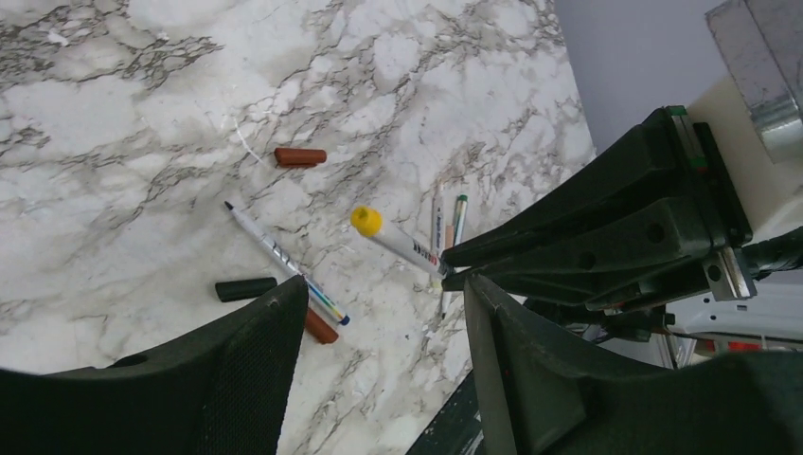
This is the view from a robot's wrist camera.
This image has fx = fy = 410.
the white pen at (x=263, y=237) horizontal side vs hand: Left
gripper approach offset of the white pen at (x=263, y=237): 10.5 centimetres
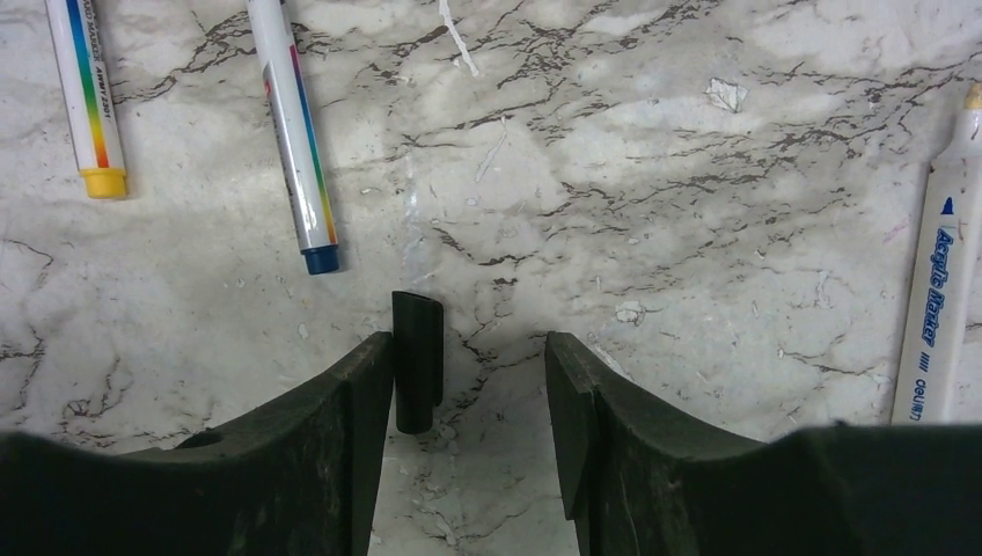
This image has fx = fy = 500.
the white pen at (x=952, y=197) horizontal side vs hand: Right
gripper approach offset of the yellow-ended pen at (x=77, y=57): 5.3 centimetres
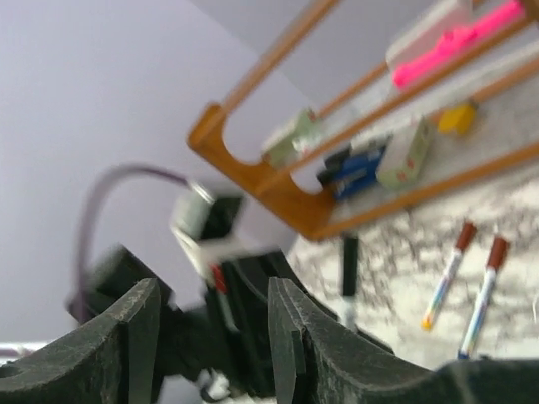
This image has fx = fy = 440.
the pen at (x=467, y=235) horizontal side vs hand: Right
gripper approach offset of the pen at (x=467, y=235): 23.1 centimetres
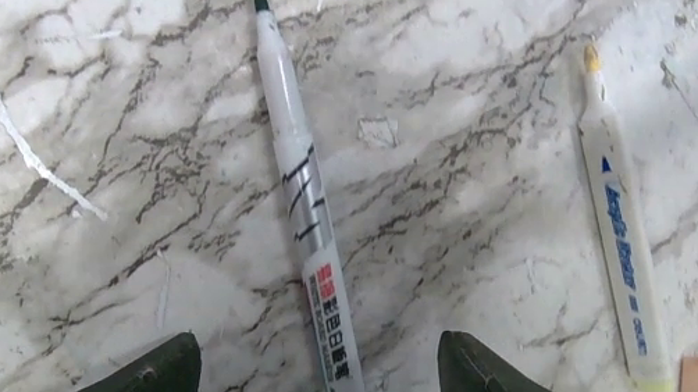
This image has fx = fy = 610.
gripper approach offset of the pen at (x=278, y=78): 4.9 centimetres
